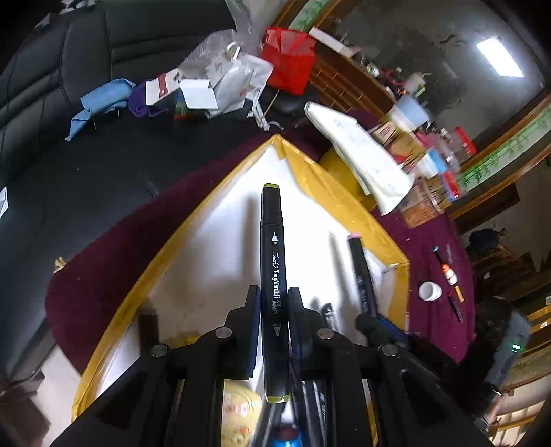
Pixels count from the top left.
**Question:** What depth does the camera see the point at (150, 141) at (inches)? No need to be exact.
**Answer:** Maybe 22 inches.

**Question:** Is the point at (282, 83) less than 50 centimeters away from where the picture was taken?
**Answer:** No

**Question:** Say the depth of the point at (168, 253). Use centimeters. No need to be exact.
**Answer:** About 12 centimeters from the camera.

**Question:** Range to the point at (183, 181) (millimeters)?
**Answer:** That's 174 millimeters.

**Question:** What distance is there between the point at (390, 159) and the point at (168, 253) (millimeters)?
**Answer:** I'd say 395 millimeters.

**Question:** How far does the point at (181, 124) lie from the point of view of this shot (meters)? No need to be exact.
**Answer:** The depth is 0.63 meters.

